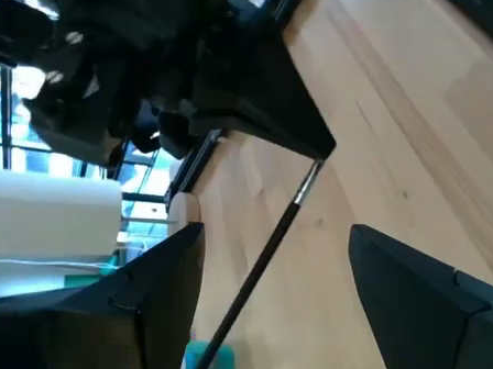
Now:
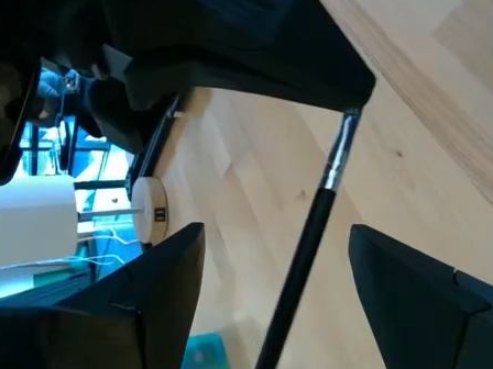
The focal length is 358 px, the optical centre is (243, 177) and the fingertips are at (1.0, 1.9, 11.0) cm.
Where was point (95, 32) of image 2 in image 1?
[181, 93]
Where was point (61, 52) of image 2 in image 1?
[157, 95]
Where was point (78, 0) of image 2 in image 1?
[172, 75]
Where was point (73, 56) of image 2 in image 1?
[164, 102]
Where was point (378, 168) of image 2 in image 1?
[386, 204]
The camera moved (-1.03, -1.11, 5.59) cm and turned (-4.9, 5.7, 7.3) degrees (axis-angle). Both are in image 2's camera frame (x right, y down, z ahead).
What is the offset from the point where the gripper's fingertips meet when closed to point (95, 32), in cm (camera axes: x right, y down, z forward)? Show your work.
Same point in image 1: (181, 93)
Lens distortion: too large to triangulate
Depth ≈ 11.8 cm
Right of the camera = (x - centre x) · depth / focal length = (95 - 243) · 11.8 / 358 = -4.9 cm
Down from the camera = (y - centre y) · depth / focal length = (32 - 177) · 11.8 / 358 = -4.8 cm
From the fingertips = (right, down, depth) - fingertips = (-4.9, -4.8, 11.8) - (1.0, 1.9, 11.0) = (-5.9, -6.7, 0.8) cm
If I closed now, would that point be between the fingertips? no
